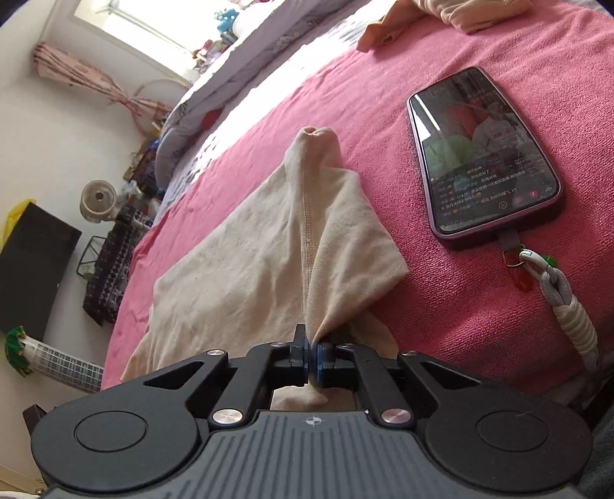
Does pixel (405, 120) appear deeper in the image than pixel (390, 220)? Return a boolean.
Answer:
True
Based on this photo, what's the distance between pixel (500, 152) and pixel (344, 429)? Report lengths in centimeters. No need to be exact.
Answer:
Around 16 cm.
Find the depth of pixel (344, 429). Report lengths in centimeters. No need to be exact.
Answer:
Around 5 cm.
